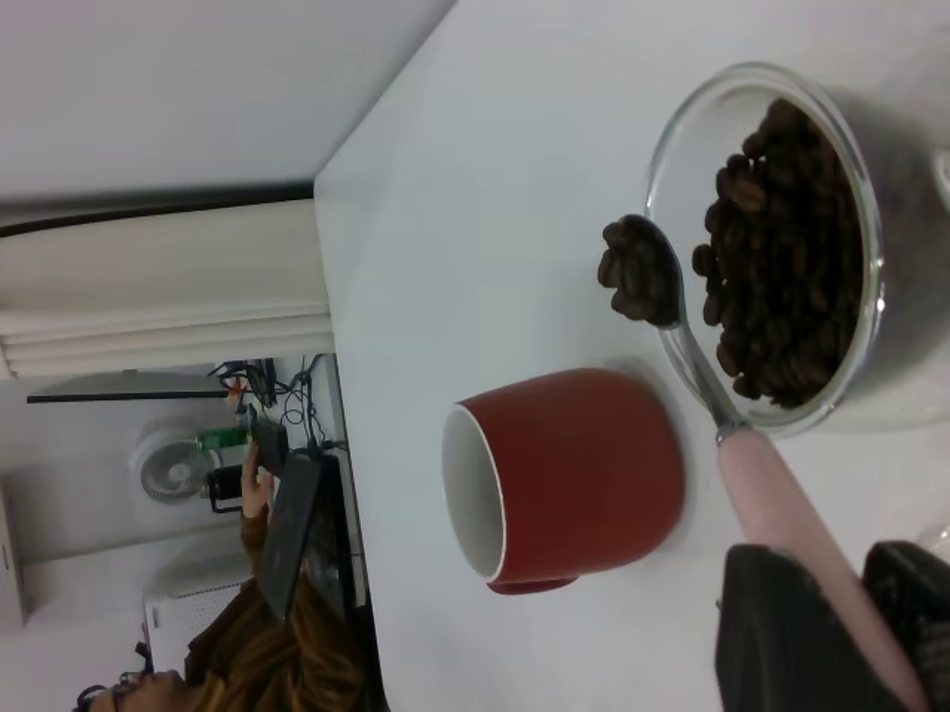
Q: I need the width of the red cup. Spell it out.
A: Eleven centimetres.
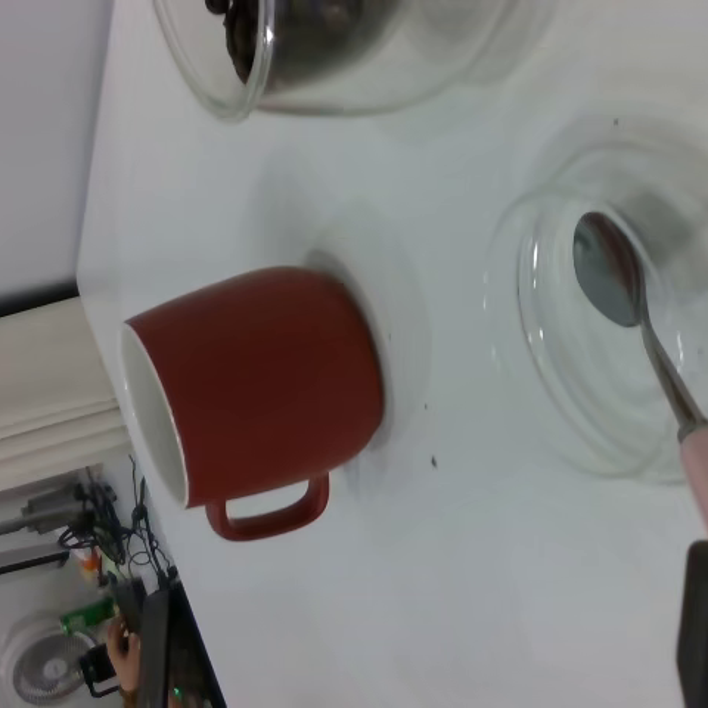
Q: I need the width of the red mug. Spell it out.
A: Eleven centimetres.
